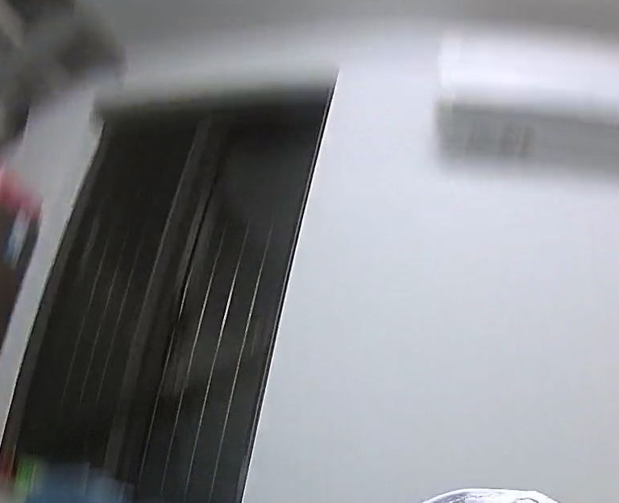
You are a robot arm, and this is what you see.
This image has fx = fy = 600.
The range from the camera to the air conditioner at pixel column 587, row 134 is 1.56 m.
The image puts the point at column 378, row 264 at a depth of 1.60 m.
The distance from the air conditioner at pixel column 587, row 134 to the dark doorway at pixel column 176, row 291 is 1.30 m.
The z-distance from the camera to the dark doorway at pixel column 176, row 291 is 1.83 m.
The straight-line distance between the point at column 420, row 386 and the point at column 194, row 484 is 0.66 m.
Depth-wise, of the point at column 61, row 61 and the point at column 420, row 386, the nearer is the point at column 420, row 386.
